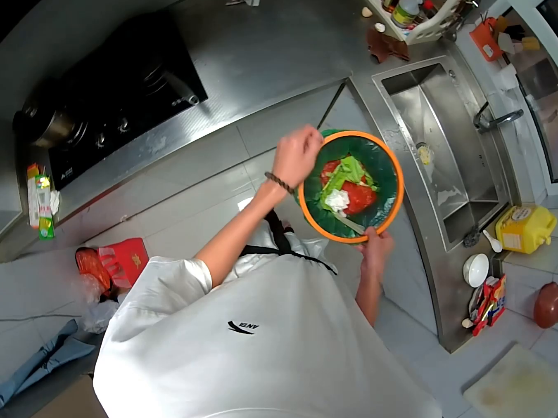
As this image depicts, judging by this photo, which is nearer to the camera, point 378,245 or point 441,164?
point 378,245

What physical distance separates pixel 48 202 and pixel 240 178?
3.546 feet

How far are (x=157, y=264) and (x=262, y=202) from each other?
0.731 feet

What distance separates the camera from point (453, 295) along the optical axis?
0.756 metres

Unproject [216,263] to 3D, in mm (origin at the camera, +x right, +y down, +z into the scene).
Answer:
(-111, 99, 440)

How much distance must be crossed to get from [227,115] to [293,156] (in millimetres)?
403

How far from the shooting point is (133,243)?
1.352m

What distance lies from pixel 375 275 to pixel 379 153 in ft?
0.869

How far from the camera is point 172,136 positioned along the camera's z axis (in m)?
0.730

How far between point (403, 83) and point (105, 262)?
5.657ft

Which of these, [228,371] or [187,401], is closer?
[187,401]

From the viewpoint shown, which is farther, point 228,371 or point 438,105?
point 438,105

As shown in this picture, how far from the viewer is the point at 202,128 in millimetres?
739

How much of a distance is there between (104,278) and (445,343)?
5.813 ft

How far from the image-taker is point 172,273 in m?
0.357

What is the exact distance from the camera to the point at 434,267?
0.802 meters

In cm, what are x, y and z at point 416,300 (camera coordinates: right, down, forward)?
(61.8, 40.3, 96.1)

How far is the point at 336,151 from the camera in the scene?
0.542 meters

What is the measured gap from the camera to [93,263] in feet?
3.944

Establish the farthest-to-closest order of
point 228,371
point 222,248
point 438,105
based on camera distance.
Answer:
point 438,105 > point 222,248 > point 228,371

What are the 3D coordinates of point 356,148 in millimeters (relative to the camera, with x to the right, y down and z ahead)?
(179, -135, 553)

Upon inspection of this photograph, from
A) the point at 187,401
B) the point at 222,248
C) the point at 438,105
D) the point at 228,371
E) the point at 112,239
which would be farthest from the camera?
the point at 112,239

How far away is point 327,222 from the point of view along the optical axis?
57.0cm
